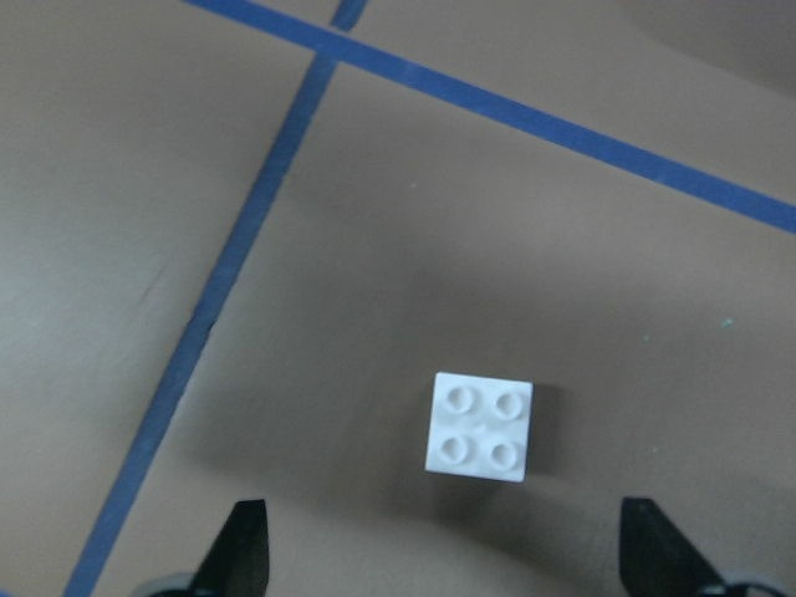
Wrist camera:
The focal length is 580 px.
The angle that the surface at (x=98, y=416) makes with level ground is 0 degrees.
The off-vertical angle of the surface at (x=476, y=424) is 88 degrees.
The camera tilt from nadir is 7 degrees.
